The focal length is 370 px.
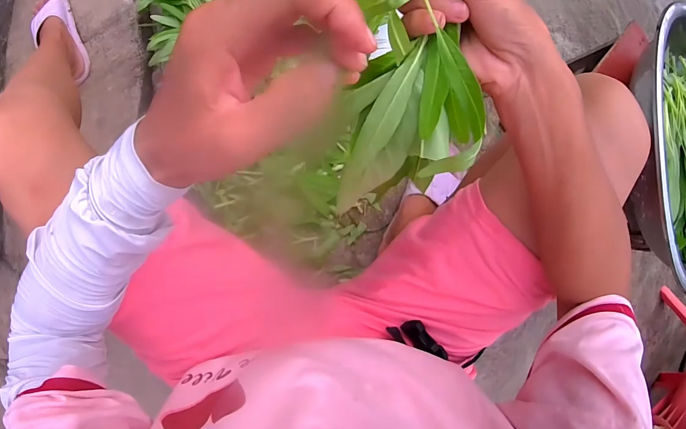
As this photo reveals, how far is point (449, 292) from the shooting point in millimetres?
364

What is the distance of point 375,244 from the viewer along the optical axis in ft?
2.184

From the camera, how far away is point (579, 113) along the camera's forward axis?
0.197 m

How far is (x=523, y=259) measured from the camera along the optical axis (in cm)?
32.6

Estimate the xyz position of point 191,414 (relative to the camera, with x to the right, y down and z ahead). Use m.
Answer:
(-0.110, 0.160, 0.244)

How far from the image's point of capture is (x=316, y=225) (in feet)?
2.127

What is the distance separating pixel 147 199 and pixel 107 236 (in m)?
0.032

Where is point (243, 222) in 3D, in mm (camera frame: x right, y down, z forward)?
(-173, 15, 638)

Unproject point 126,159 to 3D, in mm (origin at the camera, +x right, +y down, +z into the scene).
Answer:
(-105, -25, 159)

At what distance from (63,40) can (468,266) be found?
67.7 centimetres

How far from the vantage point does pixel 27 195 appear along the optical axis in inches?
8.18

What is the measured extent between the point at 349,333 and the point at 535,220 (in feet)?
0.713

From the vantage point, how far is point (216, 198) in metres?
0.618

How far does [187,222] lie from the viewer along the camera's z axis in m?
0.361

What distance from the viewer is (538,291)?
0.336 m
